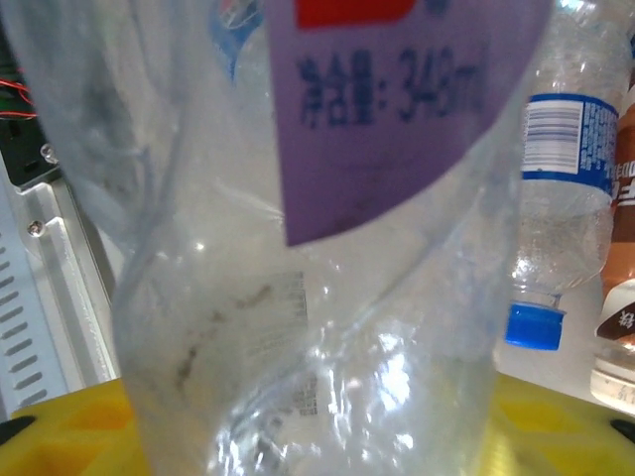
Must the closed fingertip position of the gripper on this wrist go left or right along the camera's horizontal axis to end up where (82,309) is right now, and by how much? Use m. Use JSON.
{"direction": "left", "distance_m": 0.144}

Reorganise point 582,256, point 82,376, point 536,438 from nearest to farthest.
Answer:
point 536,438
point 582,256
point 82,376

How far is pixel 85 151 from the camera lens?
0.25 metres

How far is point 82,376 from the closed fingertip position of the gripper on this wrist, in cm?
19.9

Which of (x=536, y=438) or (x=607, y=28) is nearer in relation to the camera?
(x=536, y=438)

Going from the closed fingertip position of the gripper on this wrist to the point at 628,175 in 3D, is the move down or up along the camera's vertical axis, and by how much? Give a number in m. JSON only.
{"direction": "up", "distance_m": 0.062}

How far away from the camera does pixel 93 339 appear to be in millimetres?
231

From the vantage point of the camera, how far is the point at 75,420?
6.5 cm

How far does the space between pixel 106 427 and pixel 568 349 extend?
0.690ft

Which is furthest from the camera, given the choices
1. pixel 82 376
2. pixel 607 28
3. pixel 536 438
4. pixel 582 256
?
pixel 82 376

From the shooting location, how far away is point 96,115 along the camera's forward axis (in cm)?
25.6

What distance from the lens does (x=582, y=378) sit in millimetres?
192

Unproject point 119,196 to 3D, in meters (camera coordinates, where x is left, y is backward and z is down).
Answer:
(0.121, -0.240, -0.025)

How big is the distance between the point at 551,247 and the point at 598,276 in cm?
6.3

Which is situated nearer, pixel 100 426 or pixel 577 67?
pixel 100 426

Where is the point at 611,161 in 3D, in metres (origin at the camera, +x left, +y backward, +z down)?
(-0.131, -0.171, -0.034)

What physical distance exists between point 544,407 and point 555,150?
0.13 m

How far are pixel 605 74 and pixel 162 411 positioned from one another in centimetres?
22.4

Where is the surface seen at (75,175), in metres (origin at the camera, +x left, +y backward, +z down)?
(0.156, -0.252, -0.041)

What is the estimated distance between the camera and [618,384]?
17.1cm

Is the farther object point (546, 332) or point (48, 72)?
point (48, 72)

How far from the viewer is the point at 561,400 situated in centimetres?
7.0

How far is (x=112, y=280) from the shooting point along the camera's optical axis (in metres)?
0.24

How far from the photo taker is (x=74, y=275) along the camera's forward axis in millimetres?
244

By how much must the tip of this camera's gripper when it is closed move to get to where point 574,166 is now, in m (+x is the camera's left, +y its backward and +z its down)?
(-0.108, -0.070, -0.064)

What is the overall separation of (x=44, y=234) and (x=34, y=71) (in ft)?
0.36

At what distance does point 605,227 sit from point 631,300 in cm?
3.5
